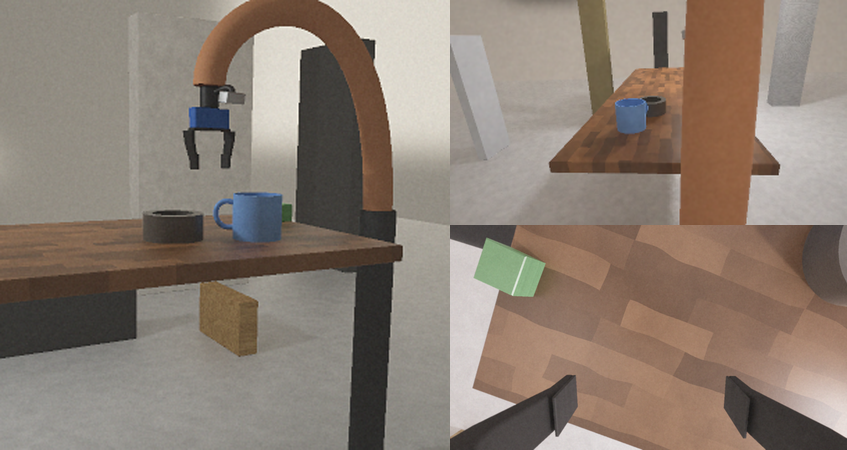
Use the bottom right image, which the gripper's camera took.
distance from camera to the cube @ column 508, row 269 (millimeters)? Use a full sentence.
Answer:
The cube @ column 508, row 269 lies at roughly 210 mm from the camera.
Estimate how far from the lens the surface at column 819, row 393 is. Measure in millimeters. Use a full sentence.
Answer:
From the viewpoint of this photo, the surface at column 819, row 393 is 266 mm away.
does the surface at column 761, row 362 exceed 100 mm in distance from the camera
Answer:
Yes
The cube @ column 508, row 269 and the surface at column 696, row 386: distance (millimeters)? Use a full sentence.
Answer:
The actual distance between the cube @ column 508, row 269 and the surface at column 696, row 386 is close to 230 mm.
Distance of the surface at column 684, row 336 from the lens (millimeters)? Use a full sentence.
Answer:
Along the camera's viewing axis, the surface at column 684, row 336 is 258 mm out.
